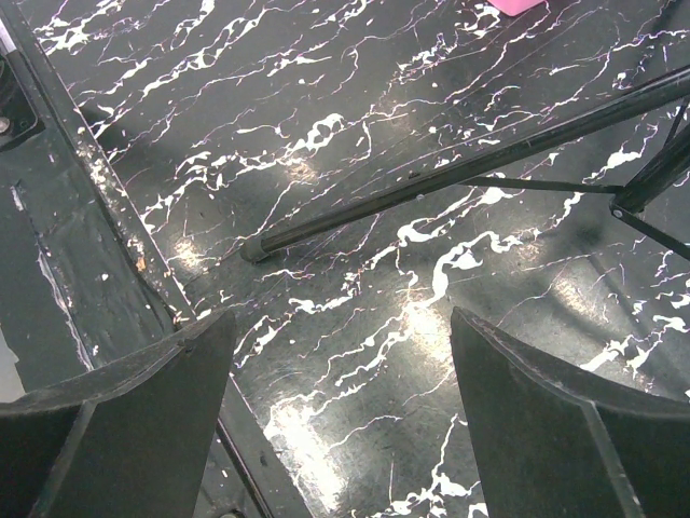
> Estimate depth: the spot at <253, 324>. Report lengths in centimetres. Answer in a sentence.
From the viewpoint of this photo, the spot at <253, 324> is 33.6 cm away.
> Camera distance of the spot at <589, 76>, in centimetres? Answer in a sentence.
Along the camera's viewing axis, the spot at <589, 76> is 37.3 cm out.
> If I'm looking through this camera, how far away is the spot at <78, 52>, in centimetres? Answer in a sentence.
Measured from the camera, the spot at <78, 52> is 45.5 cm away.
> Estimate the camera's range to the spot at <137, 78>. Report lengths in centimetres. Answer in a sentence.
The photo places the spot at <137, 78> at a depth of 43.3 cm.
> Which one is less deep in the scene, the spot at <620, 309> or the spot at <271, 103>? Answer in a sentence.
In this photo, of the spot at <620, 309> and the spot at <271, 103>, the one closer to the camera is the spot at <620, 309>.
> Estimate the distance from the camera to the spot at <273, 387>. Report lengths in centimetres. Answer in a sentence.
The estimated depth of the spot at <273, 387> from the camera is 31.8 cm.
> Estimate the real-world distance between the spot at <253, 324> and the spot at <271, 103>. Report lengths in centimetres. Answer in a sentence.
As the crow flies, the spot at <253, 324> to the spot at <271, 103> is 21.2 cm.
